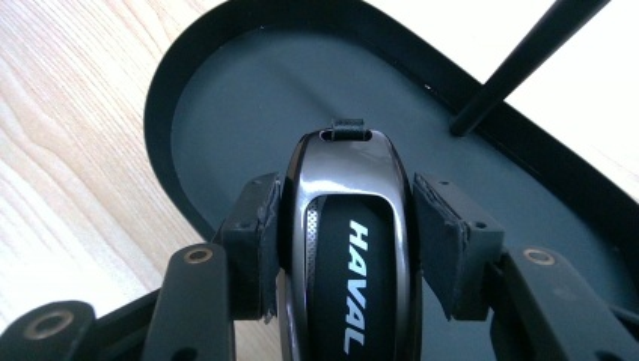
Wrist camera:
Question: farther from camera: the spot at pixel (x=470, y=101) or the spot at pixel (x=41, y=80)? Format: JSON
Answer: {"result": "spot at pixel (x=41, y=80)"}

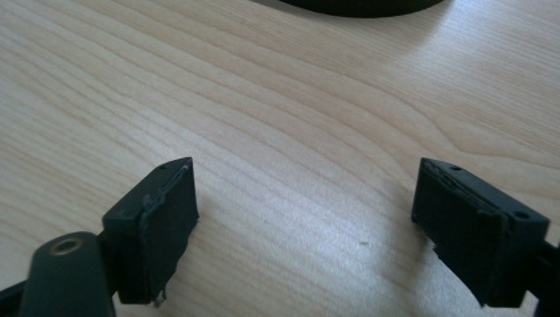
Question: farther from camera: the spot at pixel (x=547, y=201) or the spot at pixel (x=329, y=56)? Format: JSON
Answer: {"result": "spot at pixel (x=329, y=56)"}

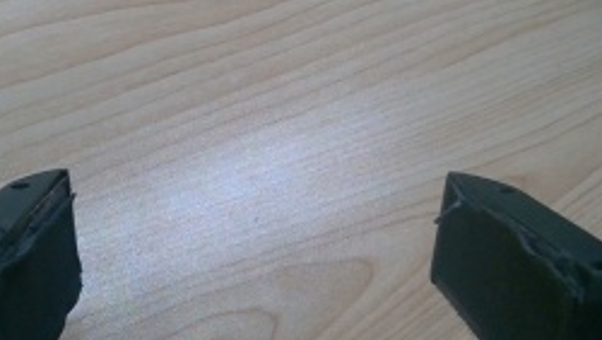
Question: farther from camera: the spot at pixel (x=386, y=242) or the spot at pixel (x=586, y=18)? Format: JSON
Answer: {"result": "spot at pixel (x=586, y=18)"}

